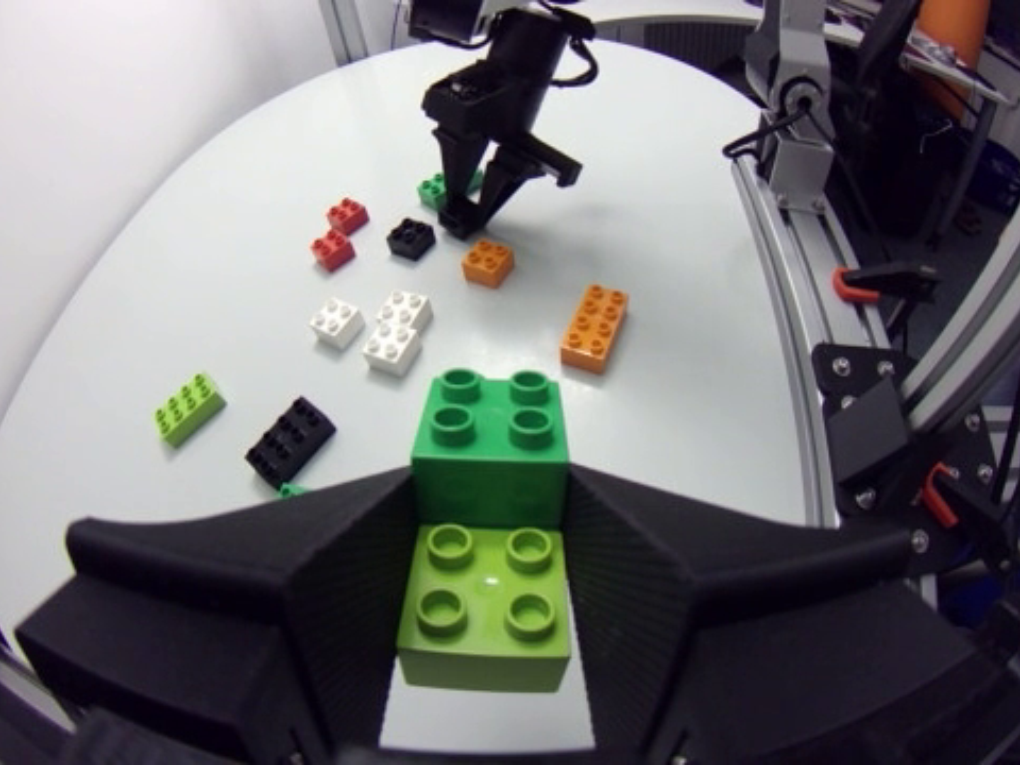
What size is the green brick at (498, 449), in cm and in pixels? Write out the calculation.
Physical size ≈ 3.0 cm
Endpoints: (413, 447), (566, 451)
Apparent size = √((566 - 413)² + (451 - 447)²) = 153 px
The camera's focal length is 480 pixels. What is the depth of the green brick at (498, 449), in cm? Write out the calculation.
Depth = focal length × physical size / apparent size = 480 × 3.0 / 153 = 9.4 cm
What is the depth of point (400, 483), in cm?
8.4
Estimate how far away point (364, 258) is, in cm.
44.2
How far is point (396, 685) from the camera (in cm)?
22.1
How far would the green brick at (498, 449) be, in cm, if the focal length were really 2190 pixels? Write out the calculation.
Depth = focal length × physical size / apparent size = 2190 × 3.0 / 153 = 42.9 cm
